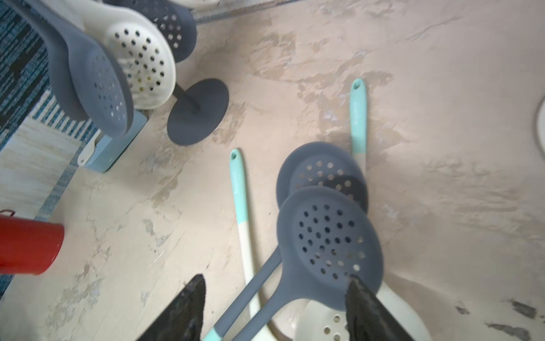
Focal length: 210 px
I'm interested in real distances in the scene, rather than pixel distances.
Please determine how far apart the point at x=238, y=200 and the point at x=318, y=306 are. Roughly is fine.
approx 144 mm
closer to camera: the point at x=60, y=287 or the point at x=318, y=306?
Looks like the point at x=318, y=306.
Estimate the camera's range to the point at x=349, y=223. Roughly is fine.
The point at x=349, y=223 sits about 181 mm away.
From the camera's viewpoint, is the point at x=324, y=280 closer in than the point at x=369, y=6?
Yes
